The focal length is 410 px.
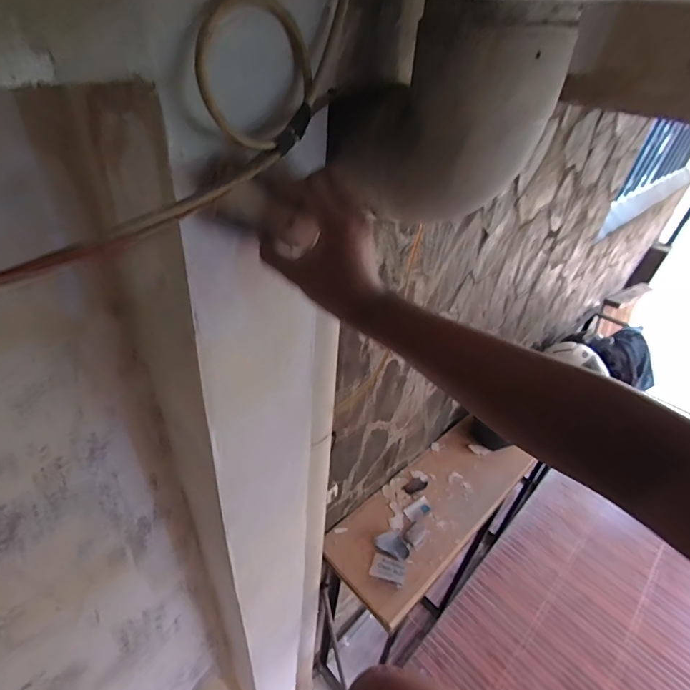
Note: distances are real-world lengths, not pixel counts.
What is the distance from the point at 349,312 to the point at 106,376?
0.343 meters

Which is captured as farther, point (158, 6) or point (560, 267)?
point (560, 267)

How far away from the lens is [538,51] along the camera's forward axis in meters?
0.300

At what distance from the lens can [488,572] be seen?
2.413 m

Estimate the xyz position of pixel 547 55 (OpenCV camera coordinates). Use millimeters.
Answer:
(145, -208, 305)

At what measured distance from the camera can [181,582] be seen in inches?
33.44

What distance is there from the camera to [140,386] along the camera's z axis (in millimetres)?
553

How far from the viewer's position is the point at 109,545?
0.651 metres

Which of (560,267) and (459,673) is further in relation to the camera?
(459,673)

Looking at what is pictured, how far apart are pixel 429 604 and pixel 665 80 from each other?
2345 millimetres

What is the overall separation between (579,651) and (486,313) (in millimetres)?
2008

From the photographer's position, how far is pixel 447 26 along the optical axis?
0.315 meters

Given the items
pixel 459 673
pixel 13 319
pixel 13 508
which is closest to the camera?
pixel 13 319

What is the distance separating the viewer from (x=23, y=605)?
1.902ft

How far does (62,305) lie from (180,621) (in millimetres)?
846

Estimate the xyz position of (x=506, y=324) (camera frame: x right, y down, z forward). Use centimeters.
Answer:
(57.4, -7.3, 149.1)

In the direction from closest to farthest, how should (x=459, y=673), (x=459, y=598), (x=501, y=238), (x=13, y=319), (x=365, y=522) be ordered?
(x=13, y=319), (x=501, y=238), (x=365, y=522), (x=459, y=673), (x=459, y=598)

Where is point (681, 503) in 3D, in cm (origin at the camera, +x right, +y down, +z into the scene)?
(21.7, 10.3, 27.1)

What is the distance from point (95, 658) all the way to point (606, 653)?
2475 mm

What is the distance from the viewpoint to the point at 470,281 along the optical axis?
3.649ft

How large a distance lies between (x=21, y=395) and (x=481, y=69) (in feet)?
1.773

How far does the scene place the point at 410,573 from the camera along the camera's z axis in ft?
3.887

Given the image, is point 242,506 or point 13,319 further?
point 242,506
